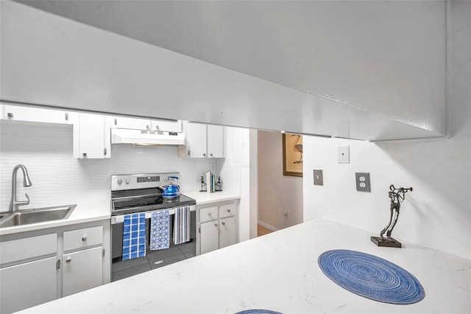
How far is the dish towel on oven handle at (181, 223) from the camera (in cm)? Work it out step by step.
Edge pixels: (181, 207), (181, 243)
Actual size ≈ 38.8 cm
Apparent size = 243 - 207 = 36 px
Focal length ≈ 200 px
Depth = focal length * actual size / apparent size = 200 * 38.8 / 36 = 215.6 cm
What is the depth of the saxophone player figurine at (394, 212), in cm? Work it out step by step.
Edge pixels: (393, 184), (381, 246)
Actual size ≈ 31.6 cm
Apparent size = sqrt((393 - 381)^2 + (246 - 184)^2) = 63 px
Depth = focal length * actual size / apparent size = 200 * 31.6 / 63 = 100.3 cm
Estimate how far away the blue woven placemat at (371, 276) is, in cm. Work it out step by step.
Edge pixels: (317, 259), (425, 295)
Actual size ≈ 41.4 cm
Apparent size = sqrt((425 - 317)^2 + (295 - 259)^2) = 114 px
Depth = focal length * actual size / apparent size = 200 * 41.4 / 114 = 72.6 cm
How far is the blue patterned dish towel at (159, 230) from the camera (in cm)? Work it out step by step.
Edge pixels: (159, 211), (159, 250)
Actual size ≈ 39.2 cm
Apparent size = 250 - 211 = 39 px
Depth = focal length * actual size / apparent size = 200 * 39.2 / 39 = 201.0 cm
